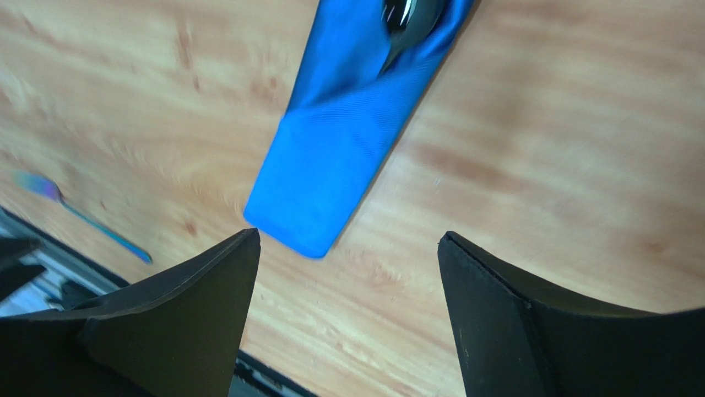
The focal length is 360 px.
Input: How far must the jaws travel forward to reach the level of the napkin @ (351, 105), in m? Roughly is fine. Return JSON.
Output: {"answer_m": 0.11}
